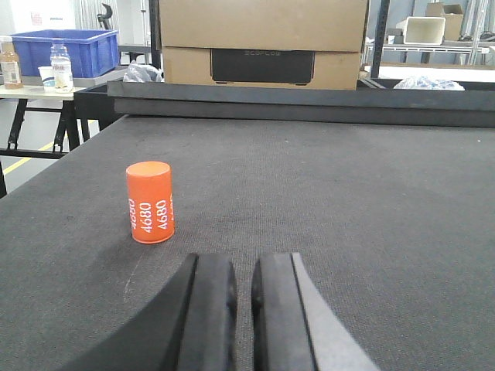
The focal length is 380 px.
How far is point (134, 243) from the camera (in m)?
0.417
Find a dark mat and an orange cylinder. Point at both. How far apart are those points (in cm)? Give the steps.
Dark mat: at (348, 201), depth: about 52.2 cm
Orange cylinder: at (151, 202), depth: about 39.6 cm
Difference across the image: about 23.9 cm
Depth difference = 52.2 - 39.6 = 12.6 cm
Straight-line distance = sqrt(difference across the image^2 + depth difference^2) = sqrt(23.9^2 + 12.6^2) = 27.0 cm
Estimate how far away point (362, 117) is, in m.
0.907
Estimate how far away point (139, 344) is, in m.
0.071
